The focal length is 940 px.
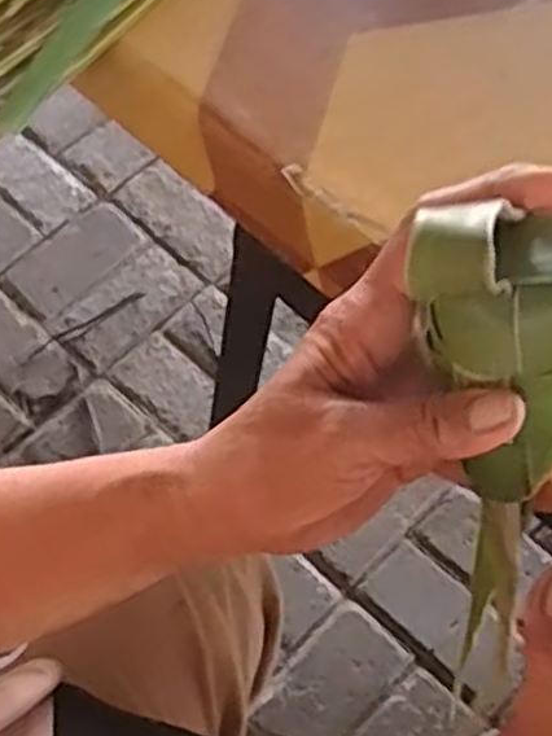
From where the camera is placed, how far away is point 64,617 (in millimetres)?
345

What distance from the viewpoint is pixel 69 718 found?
434 millimetres

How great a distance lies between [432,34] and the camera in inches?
22.73

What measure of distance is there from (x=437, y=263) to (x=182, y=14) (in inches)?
15.21

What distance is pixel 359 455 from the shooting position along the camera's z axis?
0.917 feet

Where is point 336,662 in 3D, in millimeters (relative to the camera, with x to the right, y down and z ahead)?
(70, 346, 1088)

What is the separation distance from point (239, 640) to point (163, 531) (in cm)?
30.9

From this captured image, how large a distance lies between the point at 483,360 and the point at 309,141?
27.6 centimetres

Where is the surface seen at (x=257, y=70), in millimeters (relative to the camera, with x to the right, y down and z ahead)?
(-12, -163, 543)

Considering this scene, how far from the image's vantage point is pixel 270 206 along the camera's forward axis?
1.710ft

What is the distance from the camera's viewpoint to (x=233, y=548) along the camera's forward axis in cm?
31.0

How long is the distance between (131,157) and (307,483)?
1.240 m

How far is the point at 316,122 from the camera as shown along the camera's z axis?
53.2 centimetres

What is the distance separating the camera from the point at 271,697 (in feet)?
3.467

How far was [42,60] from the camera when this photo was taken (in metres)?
0.518

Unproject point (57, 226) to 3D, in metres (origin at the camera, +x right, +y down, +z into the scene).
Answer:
(-0.322, -0.207, 1.383)
